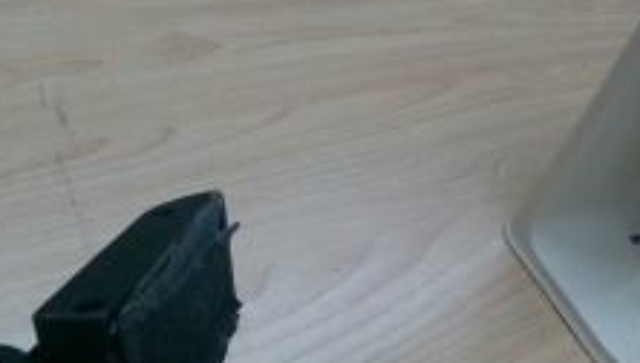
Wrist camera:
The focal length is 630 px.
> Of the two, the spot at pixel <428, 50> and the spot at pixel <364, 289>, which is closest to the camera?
spot at pixel <364, 289>
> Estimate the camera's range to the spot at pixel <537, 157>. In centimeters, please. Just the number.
37.3
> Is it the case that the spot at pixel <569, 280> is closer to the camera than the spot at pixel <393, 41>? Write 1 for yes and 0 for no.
1
